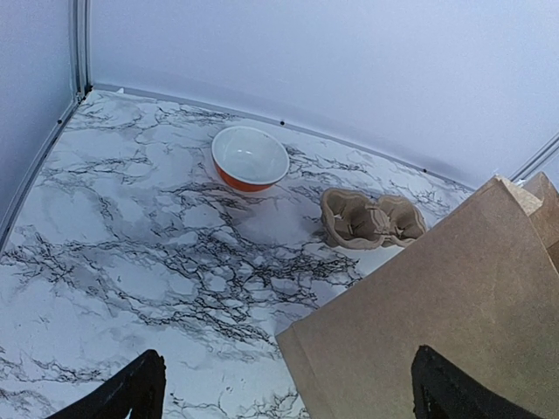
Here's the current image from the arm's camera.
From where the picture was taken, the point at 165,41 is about 43.8 cm away.
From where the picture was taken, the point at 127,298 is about 29.9 cm away.
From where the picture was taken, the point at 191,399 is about 26.5 cm away.
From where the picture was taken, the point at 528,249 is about 9.8 cm away.
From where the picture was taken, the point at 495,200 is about 11.0 cm away.
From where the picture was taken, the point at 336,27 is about 43.7 cm away.
